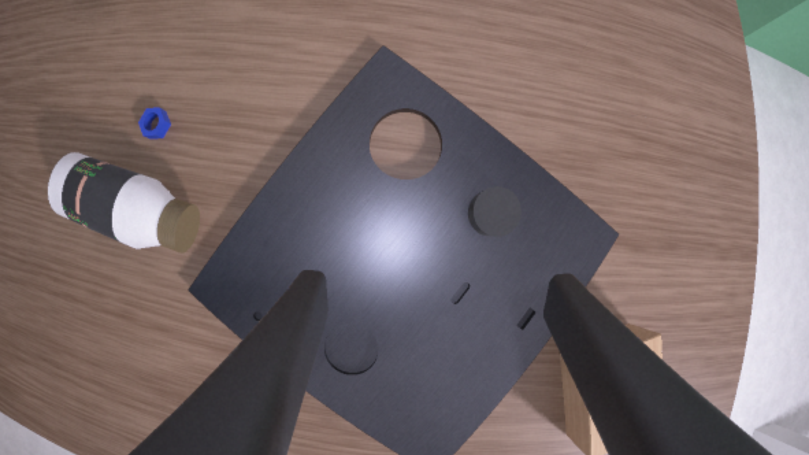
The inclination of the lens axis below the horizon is 87°.
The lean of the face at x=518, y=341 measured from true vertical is 90°.
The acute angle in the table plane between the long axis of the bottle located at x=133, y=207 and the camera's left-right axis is 15°.
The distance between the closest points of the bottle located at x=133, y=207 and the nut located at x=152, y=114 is 1.0 in.
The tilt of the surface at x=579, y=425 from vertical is 0°.
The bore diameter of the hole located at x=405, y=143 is 1.7 in.
